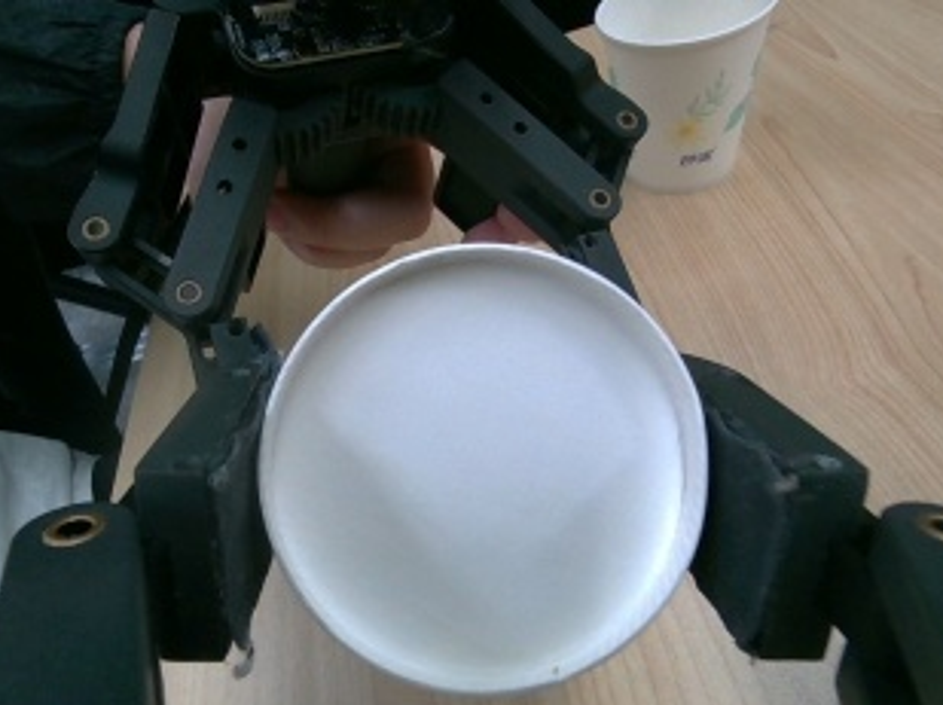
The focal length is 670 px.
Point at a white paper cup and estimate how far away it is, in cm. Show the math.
Location: (483, 456)
Opposite edges: (482, 245), (482, 691)
Size in the image = 691 - 245 = 446 px
True size ≈ 5.3 cm
Distance from the camera = focal length × true size / size in the image = 670 × 5.3 / 446 = 8.0 cm
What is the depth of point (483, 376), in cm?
8.2
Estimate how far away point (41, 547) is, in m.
0.064
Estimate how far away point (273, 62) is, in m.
0.136
